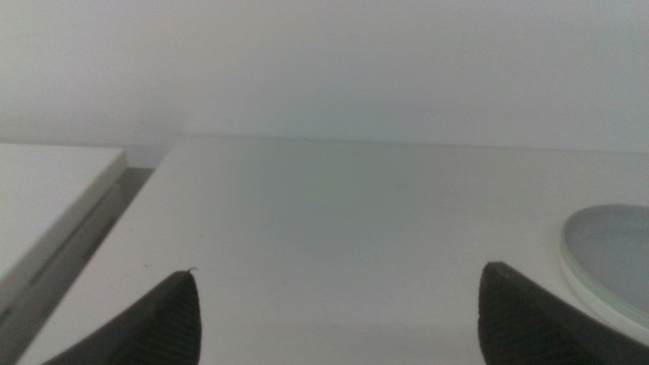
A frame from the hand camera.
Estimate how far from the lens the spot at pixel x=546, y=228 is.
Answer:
45.0 cm.
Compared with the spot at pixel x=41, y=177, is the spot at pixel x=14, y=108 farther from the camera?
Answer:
Yes.
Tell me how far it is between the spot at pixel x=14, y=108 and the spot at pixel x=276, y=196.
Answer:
39.9 cm.
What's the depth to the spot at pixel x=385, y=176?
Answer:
53.1 cm.
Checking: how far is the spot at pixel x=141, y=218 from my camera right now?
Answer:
44.5 cm.
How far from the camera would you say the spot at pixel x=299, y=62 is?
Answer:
57.7 cm.
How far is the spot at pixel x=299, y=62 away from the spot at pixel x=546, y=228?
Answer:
34.2 cm.
